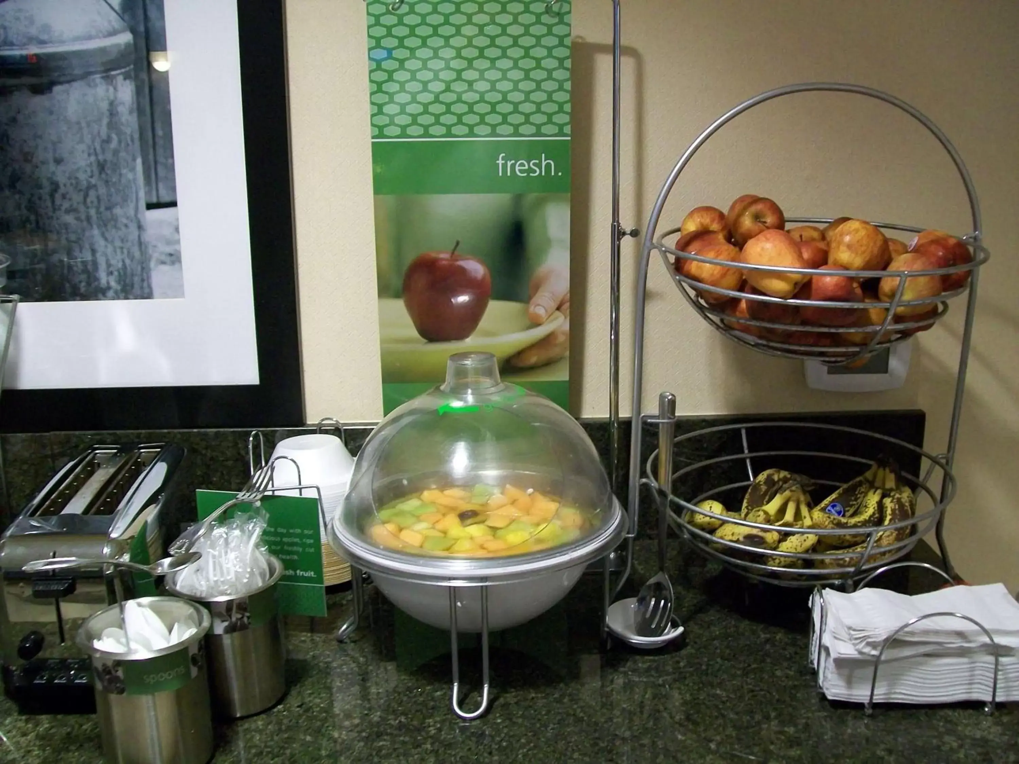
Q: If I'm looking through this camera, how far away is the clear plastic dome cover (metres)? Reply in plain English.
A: 1.46 m.
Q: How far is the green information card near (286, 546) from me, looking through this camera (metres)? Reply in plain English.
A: It's 1.46 m away.
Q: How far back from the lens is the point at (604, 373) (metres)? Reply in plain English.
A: Depth: 1.71 m.
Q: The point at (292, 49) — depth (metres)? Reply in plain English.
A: The depth is 1.62 m.
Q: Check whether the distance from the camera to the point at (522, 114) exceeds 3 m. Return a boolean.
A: False
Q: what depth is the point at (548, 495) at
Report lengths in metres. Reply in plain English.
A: It's roughly 1.48 m from the lens.
